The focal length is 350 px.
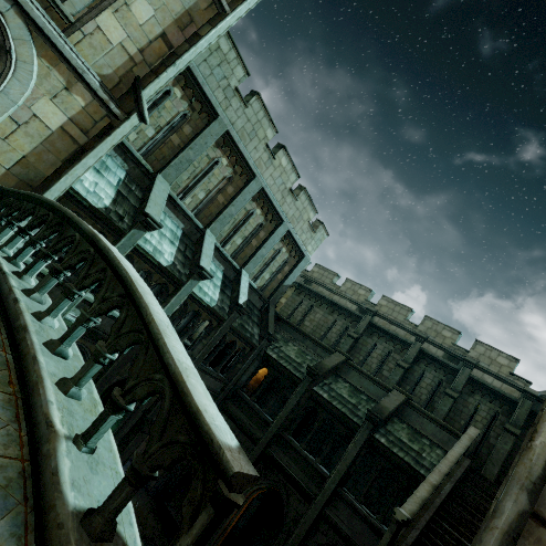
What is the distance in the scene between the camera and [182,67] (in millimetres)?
10339

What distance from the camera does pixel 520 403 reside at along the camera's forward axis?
16.5 meters

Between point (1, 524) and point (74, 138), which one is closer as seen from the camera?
point (1, 524)

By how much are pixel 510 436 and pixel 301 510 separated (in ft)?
33.1

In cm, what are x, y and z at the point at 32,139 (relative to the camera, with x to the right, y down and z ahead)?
(-556, -311, 851)

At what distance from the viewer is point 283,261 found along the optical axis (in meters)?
20.1

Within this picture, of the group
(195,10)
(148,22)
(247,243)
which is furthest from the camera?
(247,243)

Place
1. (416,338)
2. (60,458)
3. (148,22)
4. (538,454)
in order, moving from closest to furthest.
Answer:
(538,454)
(60,458)
(148,22)
(416,338)

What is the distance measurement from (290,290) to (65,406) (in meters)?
23.7

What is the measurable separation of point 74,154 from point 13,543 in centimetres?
881

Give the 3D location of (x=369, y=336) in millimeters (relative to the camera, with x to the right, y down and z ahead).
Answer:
(6165, 3993, 22051)

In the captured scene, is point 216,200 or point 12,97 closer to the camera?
point 12,97

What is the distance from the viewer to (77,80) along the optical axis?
8616mm

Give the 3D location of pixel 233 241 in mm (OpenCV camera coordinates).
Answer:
(-1835, -1536, 17207)

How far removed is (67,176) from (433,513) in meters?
14.5

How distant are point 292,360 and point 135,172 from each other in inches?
459

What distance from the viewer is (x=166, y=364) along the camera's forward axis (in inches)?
122

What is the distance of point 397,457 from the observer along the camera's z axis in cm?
1407

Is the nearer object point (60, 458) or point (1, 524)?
point (1, 524)

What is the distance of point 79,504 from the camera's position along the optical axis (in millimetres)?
2726

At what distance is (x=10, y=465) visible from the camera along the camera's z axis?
288cm

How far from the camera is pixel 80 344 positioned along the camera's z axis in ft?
41.9

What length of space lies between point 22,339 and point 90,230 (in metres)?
1.71
